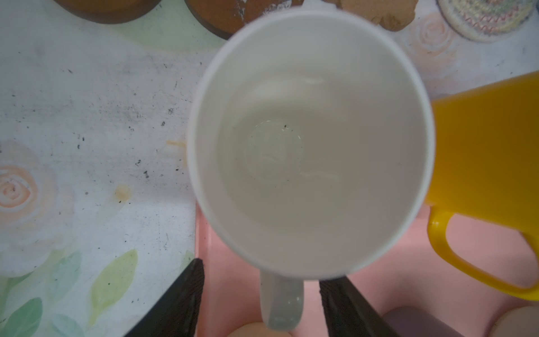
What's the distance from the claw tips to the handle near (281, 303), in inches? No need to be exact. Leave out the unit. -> 1
